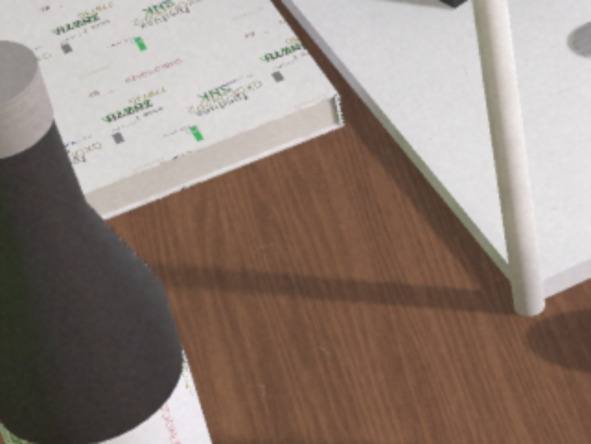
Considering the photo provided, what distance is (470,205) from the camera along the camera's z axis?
2.708 feet

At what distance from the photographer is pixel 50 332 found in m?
0.596

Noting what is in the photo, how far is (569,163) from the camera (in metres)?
0.834

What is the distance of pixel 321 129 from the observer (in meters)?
0.890

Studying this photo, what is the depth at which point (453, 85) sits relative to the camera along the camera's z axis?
0.883 m
